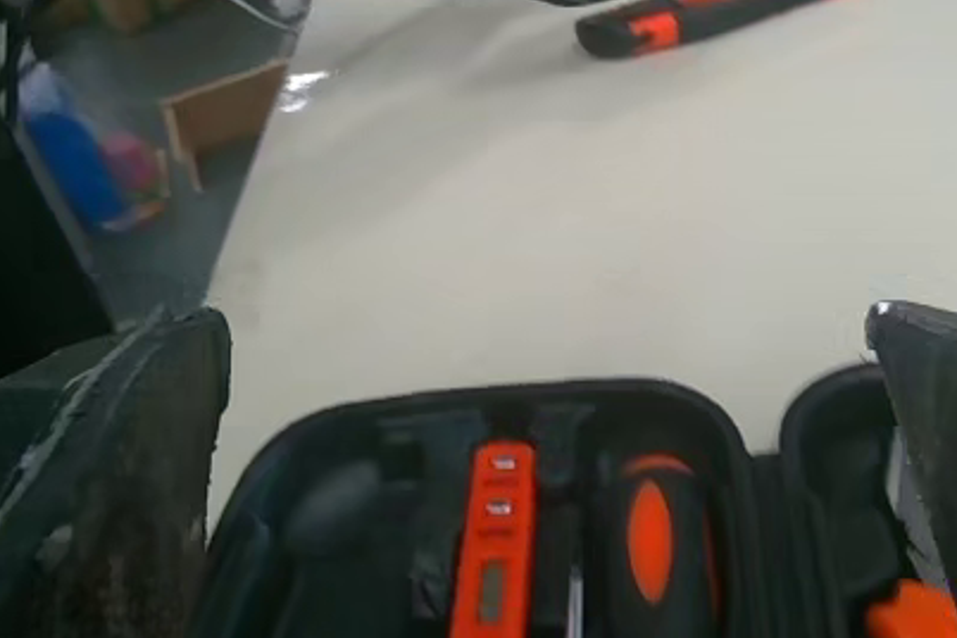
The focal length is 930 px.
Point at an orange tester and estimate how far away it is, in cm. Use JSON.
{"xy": [491, 629], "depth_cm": 22.3}
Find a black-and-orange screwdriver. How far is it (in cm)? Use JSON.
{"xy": [651, 603], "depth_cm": 21.8}
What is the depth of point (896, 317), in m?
0.097
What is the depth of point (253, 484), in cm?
26.4
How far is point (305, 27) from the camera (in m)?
0.615
